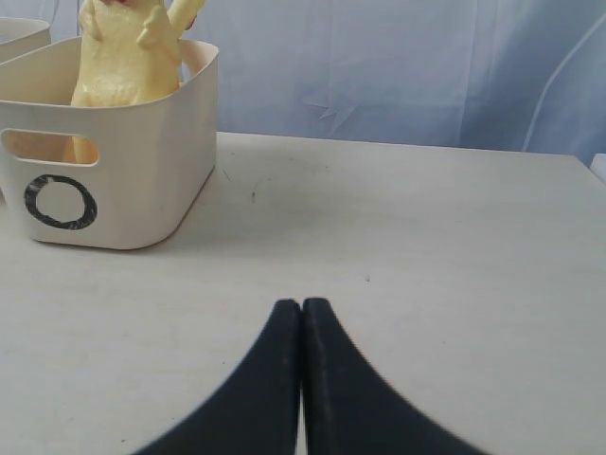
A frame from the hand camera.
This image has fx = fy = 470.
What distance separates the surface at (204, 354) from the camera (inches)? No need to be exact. 13 inches
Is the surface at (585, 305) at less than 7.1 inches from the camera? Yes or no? No
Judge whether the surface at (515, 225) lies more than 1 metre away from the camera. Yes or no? No
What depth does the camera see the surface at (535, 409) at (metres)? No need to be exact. 0.31 metres
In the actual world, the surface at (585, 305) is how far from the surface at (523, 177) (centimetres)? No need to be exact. 24 centimetres
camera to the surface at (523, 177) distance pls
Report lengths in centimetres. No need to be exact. 60 centimetres
